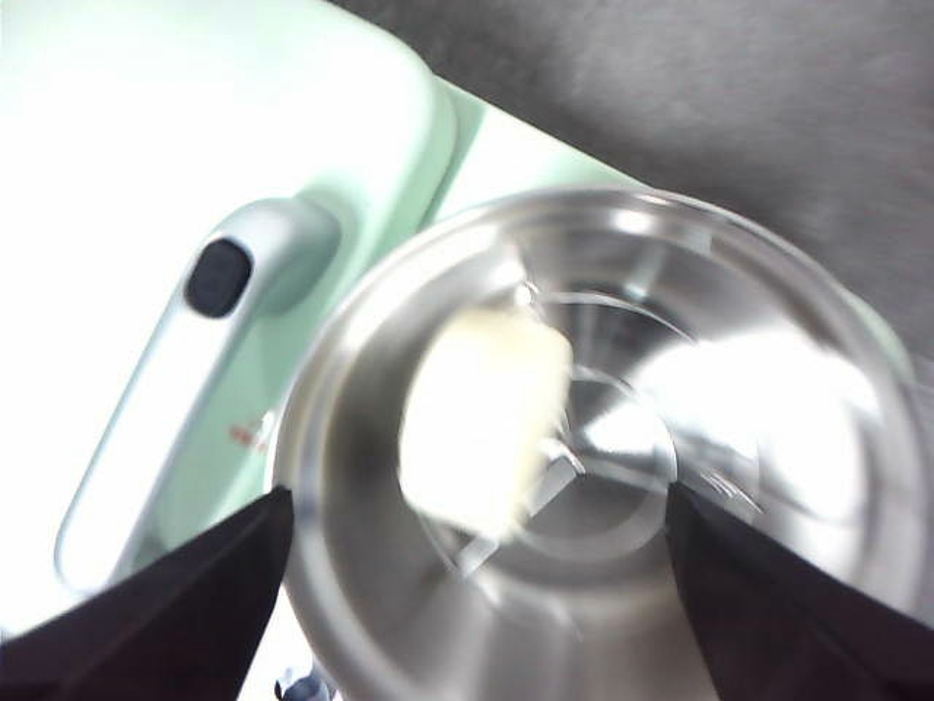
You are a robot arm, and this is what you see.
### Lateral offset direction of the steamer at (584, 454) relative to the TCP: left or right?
right

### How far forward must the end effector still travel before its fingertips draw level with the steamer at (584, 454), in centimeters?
7.3 cm

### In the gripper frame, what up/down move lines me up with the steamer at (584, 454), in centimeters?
3.2 cm down

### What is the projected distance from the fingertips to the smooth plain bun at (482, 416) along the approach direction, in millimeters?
53 mm

